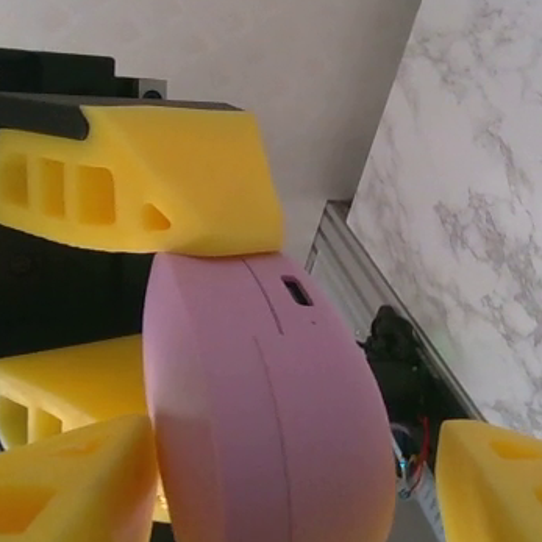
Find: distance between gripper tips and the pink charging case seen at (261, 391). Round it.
2 centimeters
